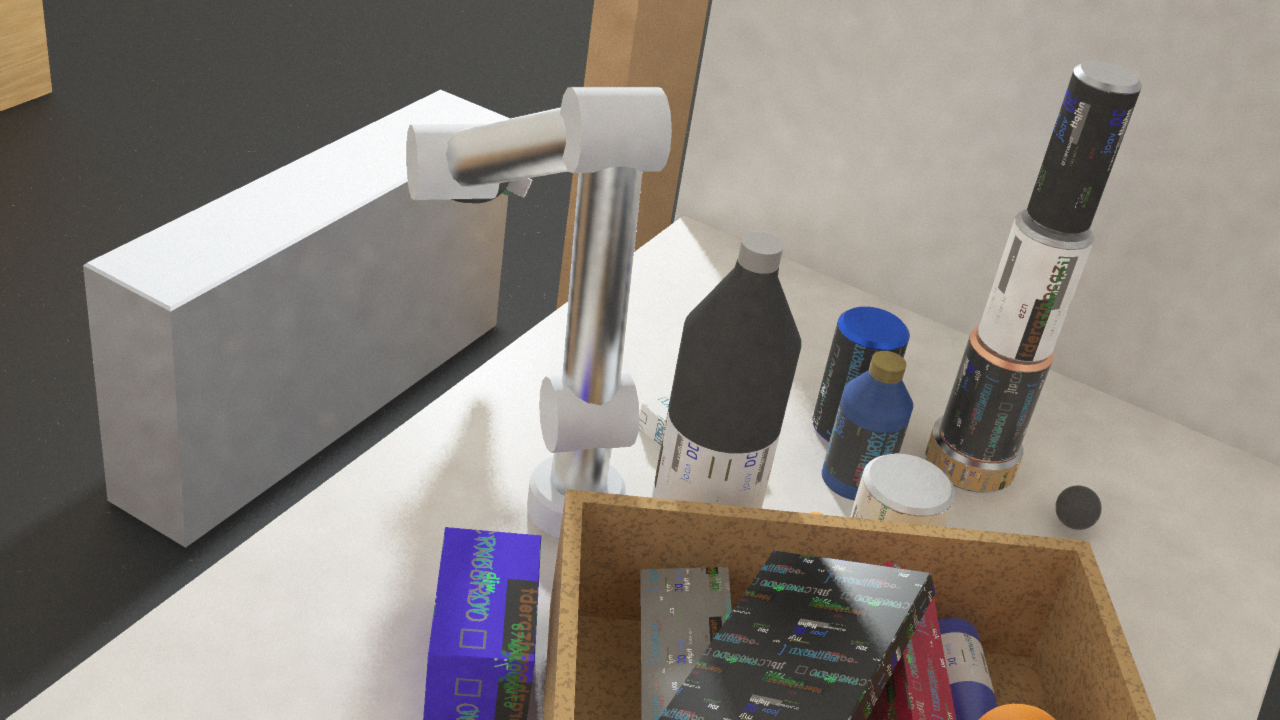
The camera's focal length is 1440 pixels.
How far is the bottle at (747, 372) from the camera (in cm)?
104.6
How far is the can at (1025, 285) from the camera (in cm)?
118.2
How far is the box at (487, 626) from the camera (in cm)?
100.7
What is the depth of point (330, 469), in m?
2.296
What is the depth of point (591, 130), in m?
1.010
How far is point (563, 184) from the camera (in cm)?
315.4
